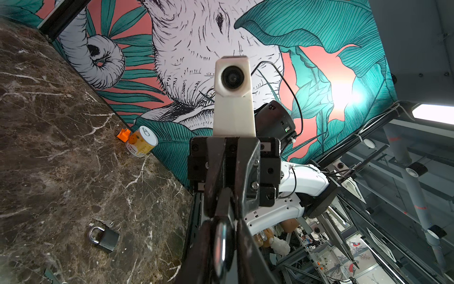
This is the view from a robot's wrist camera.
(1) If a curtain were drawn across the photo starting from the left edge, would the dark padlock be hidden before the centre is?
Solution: yes
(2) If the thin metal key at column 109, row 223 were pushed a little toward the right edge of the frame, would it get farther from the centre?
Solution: no
